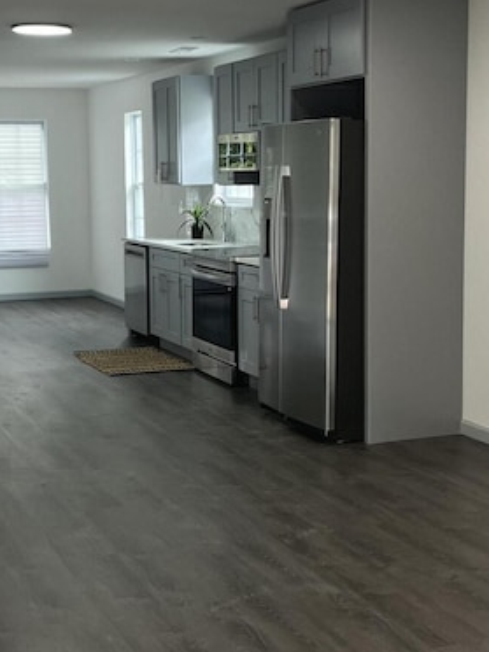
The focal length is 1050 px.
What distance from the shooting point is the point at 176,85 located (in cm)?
903

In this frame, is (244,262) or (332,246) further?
(244,262)

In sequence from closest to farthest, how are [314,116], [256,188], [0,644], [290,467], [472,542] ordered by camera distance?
1. [0,644]
2. [472,542]
3. [290,467]
4. [314,116]
5. [256,188]

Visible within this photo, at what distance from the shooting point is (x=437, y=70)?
585 centimetres

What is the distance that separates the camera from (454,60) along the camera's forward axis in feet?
19.3

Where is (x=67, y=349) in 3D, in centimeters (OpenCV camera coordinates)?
(-154, 20, 903)

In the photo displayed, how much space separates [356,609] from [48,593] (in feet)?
3.70

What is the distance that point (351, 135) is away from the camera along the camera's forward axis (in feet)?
18.7

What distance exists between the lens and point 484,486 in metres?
5.22

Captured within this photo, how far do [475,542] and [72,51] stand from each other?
5453mm

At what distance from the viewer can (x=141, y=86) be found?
10.5 m

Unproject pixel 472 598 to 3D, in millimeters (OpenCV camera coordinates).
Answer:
(815, 978, 3861)

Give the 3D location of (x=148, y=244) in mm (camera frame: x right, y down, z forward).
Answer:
(-850, -717, 9134)

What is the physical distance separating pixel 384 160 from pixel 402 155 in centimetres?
11

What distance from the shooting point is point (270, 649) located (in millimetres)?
3438

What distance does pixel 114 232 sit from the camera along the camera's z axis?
1164 centimetres

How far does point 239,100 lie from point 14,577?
4676 mm

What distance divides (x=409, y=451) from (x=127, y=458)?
5.09 feet

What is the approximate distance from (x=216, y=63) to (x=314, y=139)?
3710mm

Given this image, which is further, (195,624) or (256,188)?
(256,188)

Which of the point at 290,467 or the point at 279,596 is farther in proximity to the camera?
the point at 290,467

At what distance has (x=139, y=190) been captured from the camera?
11.0 m

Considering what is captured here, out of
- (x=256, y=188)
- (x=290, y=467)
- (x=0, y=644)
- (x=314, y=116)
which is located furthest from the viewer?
(x=256, y=188)
